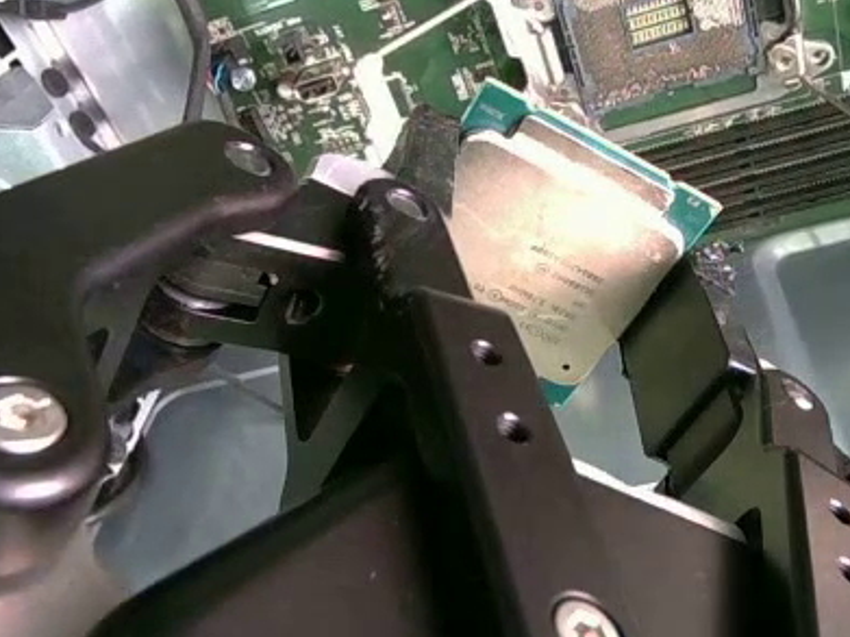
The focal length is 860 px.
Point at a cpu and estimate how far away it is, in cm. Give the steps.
Position in the image: (570, 255)
Endpoints: (457, 155), (642, 303)
Size in pixels = √((642 - 457)² + (303 - 155)²) = 237 px
Physical size ≈ 4.1 cm
Distance = focal length × physical size / size in pixels = 860 × 4.1 / 237 = 14.9 cm
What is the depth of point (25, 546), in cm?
6.0
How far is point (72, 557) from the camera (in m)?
0.064
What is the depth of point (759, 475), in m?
0.105
